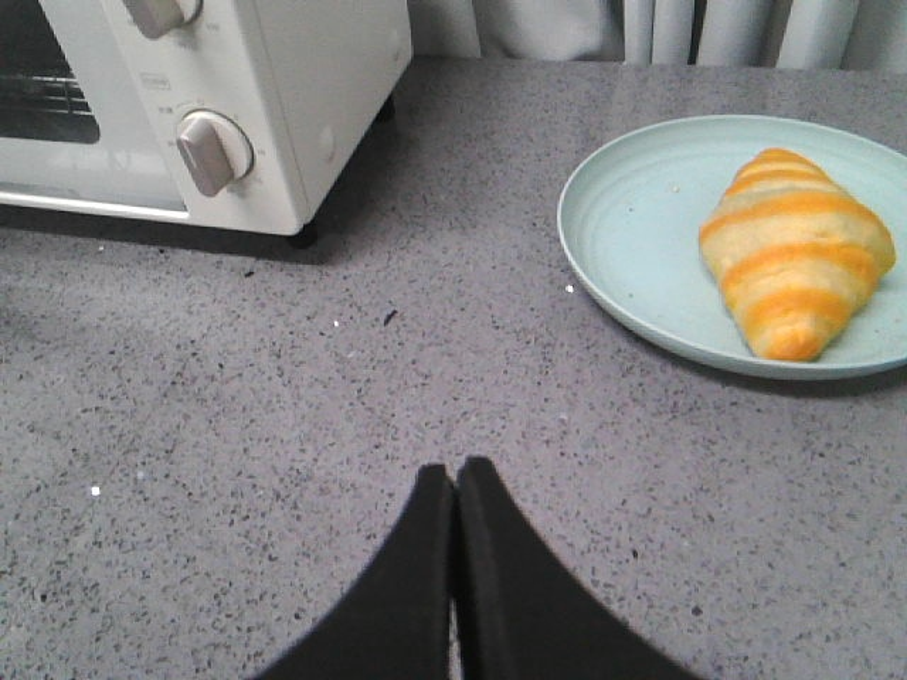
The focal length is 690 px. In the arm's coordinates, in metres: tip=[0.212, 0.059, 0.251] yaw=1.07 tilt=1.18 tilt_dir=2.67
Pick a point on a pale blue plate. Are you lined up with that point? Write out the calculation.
Pale blue plate: at (639, 227)
Spot straight below the gripper: below the image
Offset right in the image ≈ 0.094 m
Offset up in the image ≈ 0.252 m
Image right, in the arm's axes = (cos(yaw), sin(yaw)) = (cos(1.07), sin(1.07)) = (0.480, 0.877)
Image up, in the arm's axes = (-sin(yaw), cos(yaw)) = (-0.877, 0.480)
Move = offset right × image right + offset up × image up = 0.094 × (0.480, 0.877) + 0.252 × (-0.877, 0.480) = (-0.176, 0.203) m
New position = tip + move = (0.212, 0.059) + (-0.176, 0.203) = (0.036, 0.262) m
Distance to move = √((-0.176)² + 0.203²) = 0.269 m
Lined up (within 0.02 m)? 0.269 ≥ 0.02, so no
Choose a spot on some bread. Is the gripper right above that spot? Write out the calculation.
Bread: at (791, 250)
Spot straight below the gripper: below the image
Offset right in the image ≈ 0.141 m
Offset up in the image ≈ 0.178 m
Image right, in the arm's axes = (cos(yaw), sin(yaw)) = (cos(1.07), sin(1.07)) = (0.480, 0.877)
Image up, in the arm's axes = (-sin(yaw), cos(yaw)) = (-0.877, 0.480)
Move = offset right × image right + offset up × image up = 0.141 × (0.480, 0.877) + 0.178 × (-0.877, 0.480) = (-0.088, 0.209) m
New position = tip + move = (0.212, 0.059) + (-0.088, 0.209) = (0.124, 0.268) m
Distance to move = √((-0.088)² + 0.209²) = 0.227 m
Lined up (within 0.02 m)? 0.227 ≥ 0.02, so no
